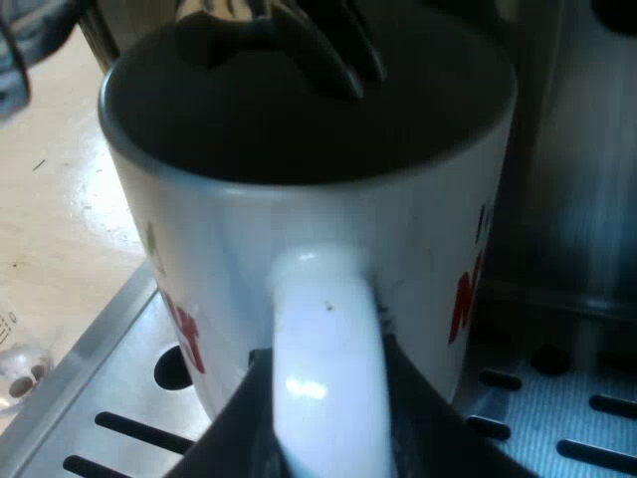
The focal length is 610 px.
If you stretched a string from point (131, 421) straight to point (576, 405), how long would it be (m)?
0.132 meters
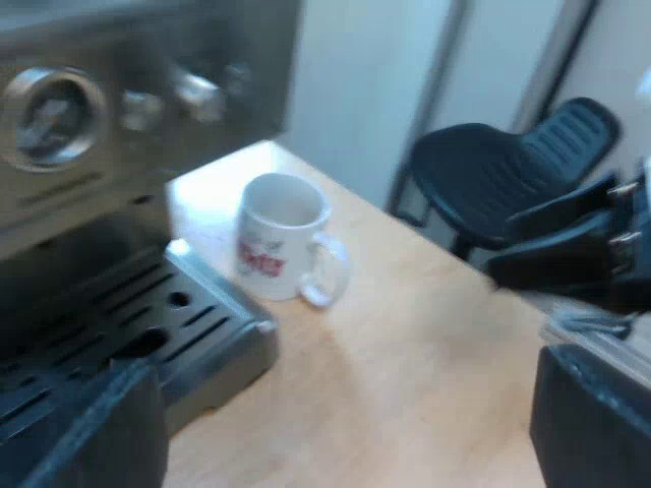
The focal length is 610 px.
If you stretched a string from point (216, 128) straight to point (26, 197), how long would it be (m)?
0.105 meters
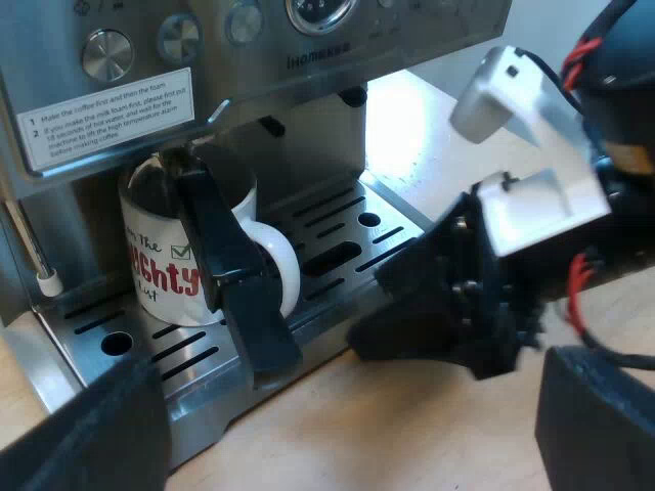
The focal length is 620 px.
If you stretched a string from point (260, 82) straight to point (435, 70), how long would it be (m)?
1.391 meters
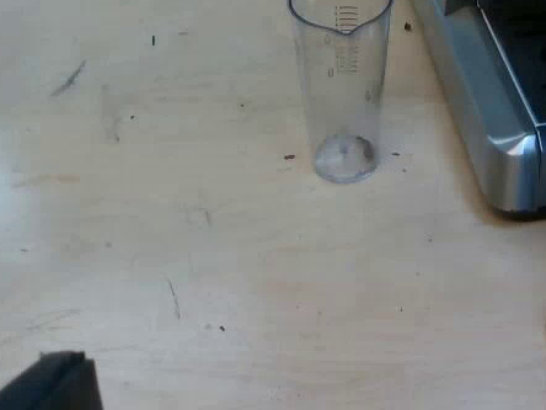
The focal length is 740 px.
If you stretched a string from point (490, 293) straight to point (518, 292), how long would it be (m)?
0.014 meters
